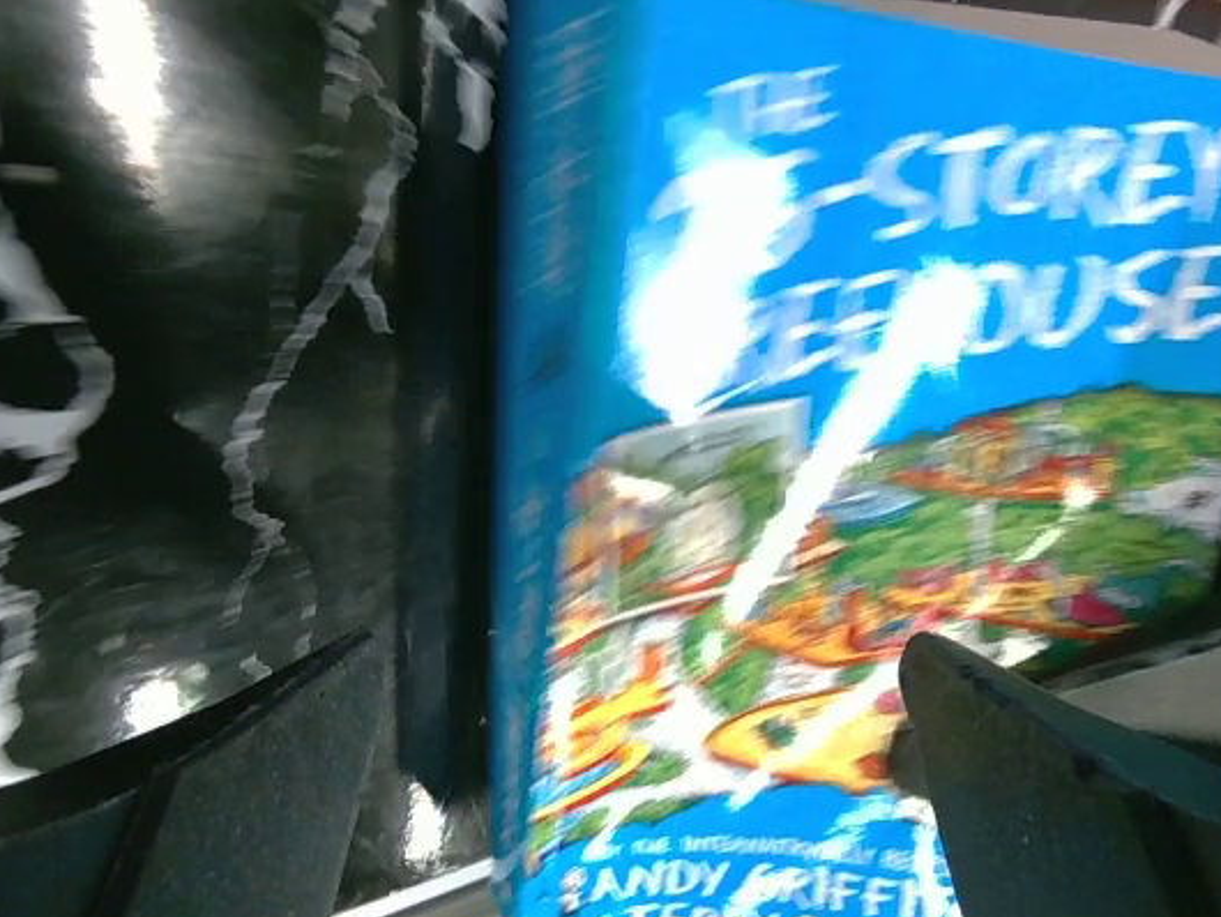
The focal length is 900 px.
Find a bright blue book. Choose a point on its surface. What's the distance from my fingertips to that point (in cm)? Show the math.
Where the fingertips would meet: pixel (648, 652), depth ≈ 14.9 cm
Bright blue book: pixel (895, 291), depth ≈ 14.9 cm
Forward = object depth − fingertip depth = 14.9 − 14.9 = 0.0 cm
Right of the fingertips ≈ 4.1 cm
Down from the fingertips ≈ -6.0 cm
Total distance = √(forward² + right² + down²) = √(0.0² + 4.1² + (-6.0)²) = 7.3 cm
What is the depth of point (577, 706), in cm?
17.4
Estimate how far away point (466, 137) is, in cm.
13.7
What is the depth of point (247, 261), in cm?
12.8
